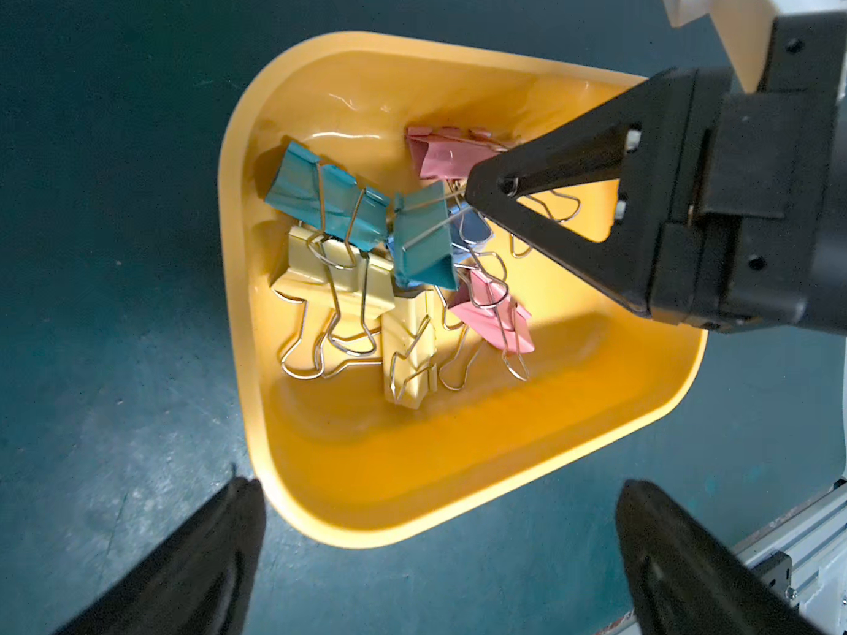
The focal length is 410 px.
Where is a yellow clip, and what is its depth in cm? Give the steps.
Pixel: (408, 330)
Endpoints: (406, 296), (411, 408)
Span in pixels = √((411 - 406)² + (408 - 296)²) = 112 px
Physical span ≈ 5.2 cm
Depth = focal length × physical span / span in pixels = 410 × 5.2 / 112 = 19.0 cm
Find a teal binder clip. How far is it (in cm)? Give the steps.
Pixel: (314, 192)
Endpoints: (277, 171), (386, 225)
Span in pixels = √((386 - 277)² + (225 - 171)²) = 122 px
Physical span ≈ 5.0 cm
Depth = focal length × physical span / span in pixels = 410 × 5.0 / 122 = 16.8 cm
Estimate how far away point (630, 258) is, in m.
0.12
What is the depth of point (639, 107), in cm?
12.4
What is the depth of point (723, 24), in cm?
13.2
